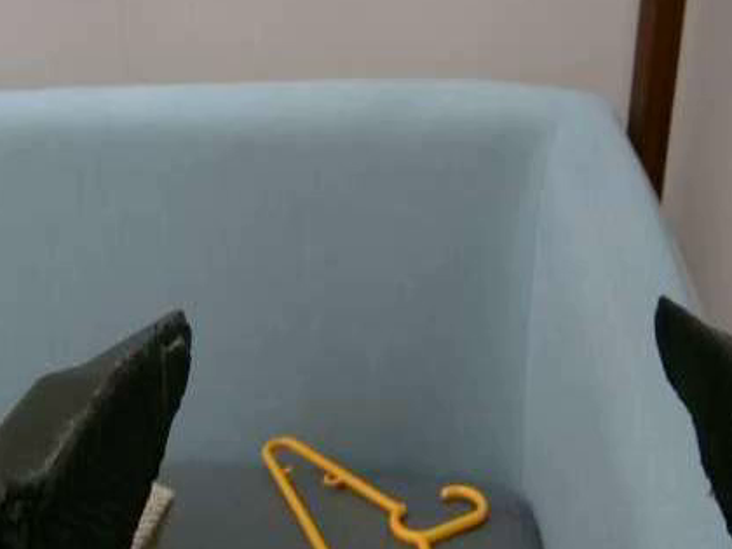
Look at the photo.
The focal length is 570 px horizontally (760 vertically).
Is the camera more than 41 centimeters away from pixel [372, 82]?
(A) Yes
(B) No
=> A
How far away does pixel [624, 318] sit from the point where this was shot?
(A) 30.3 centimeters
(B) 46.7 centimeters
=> B
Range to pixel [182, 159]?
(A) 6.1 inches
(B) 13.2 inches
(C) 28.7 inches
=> C
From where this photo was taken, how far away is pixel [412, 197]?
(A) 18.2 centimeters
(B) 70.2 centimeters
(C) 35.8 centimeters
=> B
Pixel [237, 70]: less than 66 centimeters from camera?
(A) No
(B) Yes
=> A
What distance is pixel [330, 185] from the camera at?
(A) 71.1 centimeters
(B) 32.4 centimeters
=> A
